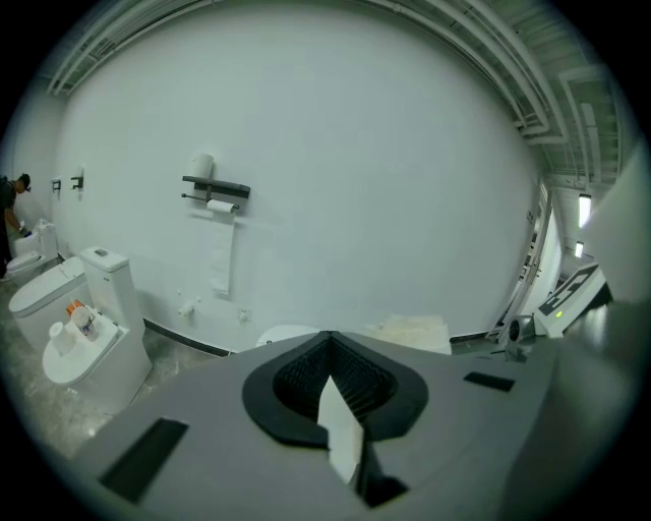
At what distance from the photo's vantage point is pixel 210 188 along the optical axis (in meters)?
0.484

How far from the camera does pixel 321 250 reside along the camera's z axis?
0.685 meters

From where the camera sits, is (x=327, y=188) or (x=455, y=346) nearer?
(x=327, y=188)

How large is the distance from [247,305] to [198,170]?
659 mm

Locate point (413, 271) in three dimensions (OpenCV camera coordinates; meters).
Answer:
(0.473, 0.067, 0.771)

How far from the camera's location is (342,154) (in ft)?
1.878

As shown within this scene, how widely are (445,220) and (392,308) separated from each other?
0.582 meters

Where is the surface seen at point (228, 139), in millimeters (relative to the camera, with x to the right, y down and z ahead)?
(-424, -514, 496)

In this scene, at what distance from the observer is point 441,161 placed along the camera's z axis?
0.610 metres

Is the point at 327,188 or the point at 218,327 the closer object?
the point at 327,188

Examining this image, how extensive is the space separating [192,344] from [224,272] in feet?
2.361

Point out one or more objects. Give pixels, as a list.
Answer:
- cloth [412, 331]
- paper holder [217, 189]

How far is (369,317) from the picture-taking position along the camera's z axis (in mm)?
826

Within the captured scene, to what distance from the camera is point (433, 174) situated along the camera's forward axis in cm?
62.9

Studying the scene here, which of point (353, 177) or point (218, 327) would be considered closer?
point (353, 177)

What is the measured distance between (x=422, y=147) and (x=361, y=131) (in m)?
0.322

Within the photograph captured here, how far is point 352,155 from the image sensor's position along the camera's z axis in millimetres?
577

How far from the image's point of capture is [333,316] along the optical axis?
0.796 m
